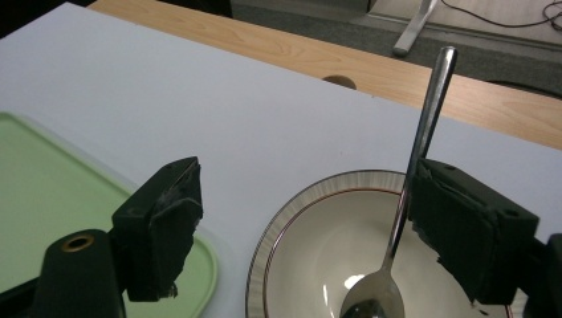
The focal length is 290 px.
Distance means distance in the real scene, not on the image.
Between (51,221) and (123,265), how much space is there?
27.5cm

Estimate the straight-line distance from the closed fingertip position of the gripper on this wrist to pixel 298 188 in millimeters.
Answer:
156

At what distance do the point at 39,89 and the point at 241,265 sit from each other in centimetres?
38.8

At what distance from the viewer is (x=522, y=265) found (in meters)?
0.065

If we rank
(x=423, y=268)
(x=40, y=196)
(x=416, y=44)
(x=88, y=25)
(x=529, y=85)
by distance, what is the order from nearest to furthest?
1. (x=423, y=268)
2. (x=40, y=196)
3. (x=88, y=25)
4. (x=529, y=85)
5. (x=416, y=44)

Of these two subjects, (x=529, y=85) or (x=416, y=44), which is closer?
(x=529, y=85)

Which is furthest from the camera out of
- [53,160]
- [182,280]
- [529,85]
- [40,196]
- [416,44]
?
[416,44]

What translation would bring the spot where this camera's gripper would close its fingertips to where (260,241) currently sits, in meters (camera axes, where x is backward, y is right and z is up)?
(-0.096, -0.023, -0.054)

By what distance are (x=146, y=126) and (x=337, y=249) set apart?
25.5 centimetres

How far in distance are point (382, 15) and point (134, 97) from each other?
60.38 inches

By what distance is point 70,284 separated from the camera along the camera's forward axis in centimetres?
5.1

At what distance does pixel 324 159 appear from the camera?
11.06 inches

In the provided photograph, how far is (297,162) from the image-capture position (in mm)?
283

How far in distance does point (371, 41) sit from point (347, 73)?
3.886 ft

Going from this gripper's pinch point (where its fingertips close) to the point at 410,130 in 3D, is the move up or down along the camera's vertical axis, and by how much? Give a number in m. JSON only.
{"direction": "up", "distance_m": 0.035}

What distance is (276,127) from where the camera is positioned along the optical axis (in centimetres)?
31.1

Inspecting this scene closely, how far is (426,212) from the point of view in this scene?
8.8cm

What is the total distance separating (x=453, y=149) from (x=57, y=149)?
415 mm

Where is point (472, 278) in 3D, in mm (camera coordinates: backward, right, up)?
(-70, 47, -30)

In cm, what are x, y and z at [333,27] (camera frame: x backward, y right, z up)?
(-150.4, 27.7, 68.9)

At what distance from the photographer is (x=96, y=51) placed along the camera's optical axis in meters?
0.435

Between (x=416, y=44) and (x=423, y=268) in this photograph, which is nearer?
(x=423, y=268)

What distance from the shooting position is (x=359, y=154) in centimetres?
28.0

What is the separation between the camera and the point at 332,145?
290 millimetres

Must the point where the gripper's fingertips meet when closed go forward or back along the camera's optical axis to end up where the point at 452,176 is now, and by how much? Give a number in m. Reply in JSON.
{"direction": "back", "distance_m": 0.031}

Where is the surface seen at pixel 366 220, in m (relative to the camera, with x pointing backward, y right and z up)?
(-0.192, 0.057, -0.041)

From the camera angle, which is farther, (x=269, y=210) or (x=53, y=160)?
(x=53, y=160)
